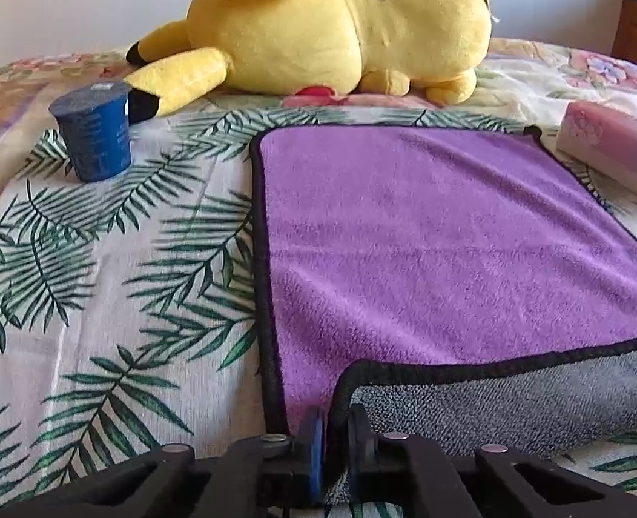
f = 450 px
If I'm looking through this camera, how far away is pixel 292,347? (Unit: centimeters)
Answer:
20 cm
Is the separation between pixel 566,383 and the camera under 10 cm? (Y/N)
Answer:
N
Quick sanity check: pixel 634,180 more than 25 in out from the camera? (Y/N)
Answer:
N
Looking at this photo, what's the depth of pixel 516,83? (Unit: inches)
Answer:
25 in
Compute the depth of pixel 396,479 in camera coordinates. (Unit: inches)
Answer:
4 in
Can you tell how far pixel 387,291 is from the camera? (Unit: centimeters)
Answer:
23 cm
